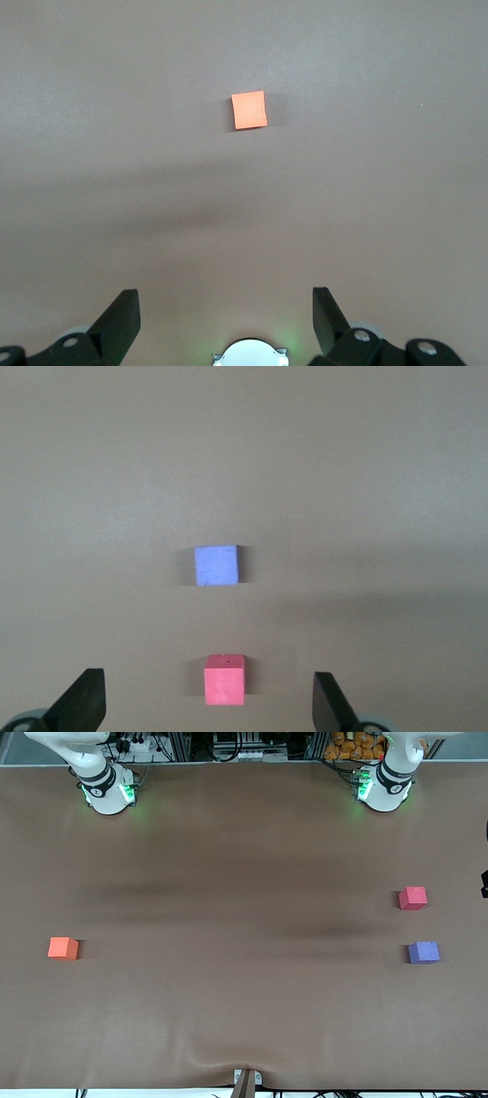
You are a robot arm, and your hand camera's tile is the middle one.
camera depth of the purple cube at 217,564:
52.6 cm
sensor-to-pinkish-red cube at 225,680 distance:
53.7 cm
sensor-to-point at 389,438 distance:
57.3 cm
the point at 383,601 camera range:
58.6 cm
